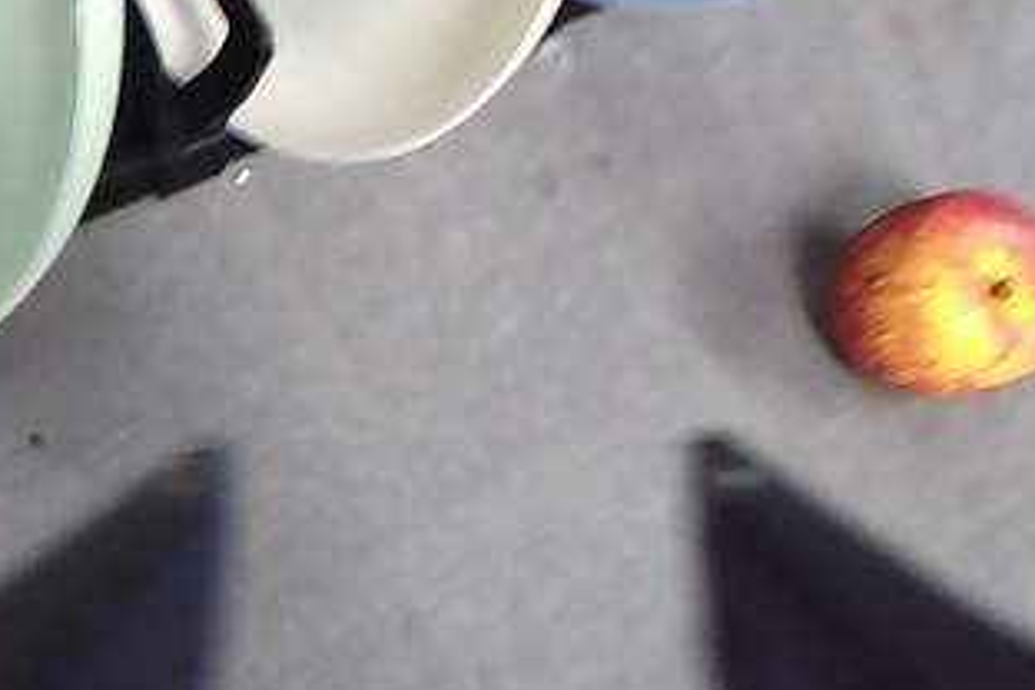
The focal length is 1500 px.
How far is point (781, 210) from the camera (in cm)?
56.7
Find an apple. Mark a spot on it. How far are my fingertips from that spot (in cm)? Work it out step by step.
Where the fingertips would meet: pixel (461, 485), depth ≈ 13.3 cm
Apple: pixel (950, 293), depth ≈ 50.2 cm
Forward = object depth - fingertip depth = 50.2 - 13.3 = 36.9 cm
Right of the fingertips ≈ 16.3 cm
Down from the fingertips ≈ 1.0 cm
Distance = sqrt(forward^2 + right^2 + down^2) = sqrt(36.9^2 + 16.3^2 + 1.0^2) = 40.4 cm
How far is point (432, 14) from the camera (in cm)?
43.1
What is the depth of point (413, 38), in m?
0.44
